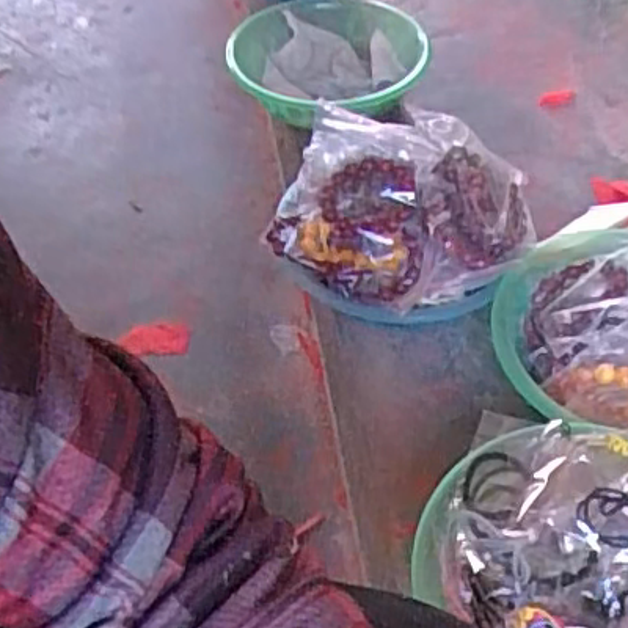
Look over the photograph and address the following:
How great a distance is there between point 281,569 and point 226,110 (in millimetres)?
1235

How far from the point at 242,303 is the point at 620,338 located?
580 mm

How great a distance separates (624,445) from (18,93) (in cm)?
131.8

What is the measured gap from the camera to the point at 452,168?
807 mm

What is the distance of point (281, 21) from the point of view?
3.761 feet

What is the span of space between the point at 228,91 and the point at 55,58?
16.77 inches

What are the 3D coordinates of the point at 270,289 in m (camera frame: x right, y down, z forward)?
(-0.055, -0.031, 1.146)

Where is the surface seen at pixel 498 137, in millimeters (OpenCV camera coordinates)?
(220, -210, 1031)

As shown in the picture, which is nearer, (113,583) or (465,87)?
(113,583)

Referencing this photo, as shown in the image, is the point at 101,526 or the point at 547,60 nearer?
the point at 101,526

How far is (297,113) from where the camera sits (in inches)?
41.64

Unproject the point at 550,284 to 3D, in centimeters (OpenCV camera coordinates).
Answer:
(21.5, -2.6, 78.2)

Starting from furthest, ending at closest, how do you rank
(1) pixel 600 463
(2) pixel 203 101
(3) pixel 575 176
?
(2) pixel 203 101
(3) pixel 575 176
(1) pixel 600 463

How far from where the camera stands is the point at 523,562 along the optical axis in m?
0.573

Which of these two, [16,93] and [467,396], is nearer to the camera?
[467,396]

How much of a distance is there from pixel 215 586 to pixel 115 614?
34 millimetres

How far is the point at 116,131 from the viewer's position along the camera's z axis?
1.523m

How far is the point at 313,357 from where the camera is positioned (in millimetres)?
1079

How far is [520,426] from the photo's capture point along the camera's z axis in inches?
25.52

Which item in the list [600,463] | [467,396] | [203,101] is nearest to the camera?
[600,463]

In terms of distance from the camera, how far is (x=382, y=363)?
801 mm

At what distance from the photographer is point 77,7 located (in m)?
1.796

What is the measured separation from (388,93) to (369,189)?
0.259 m
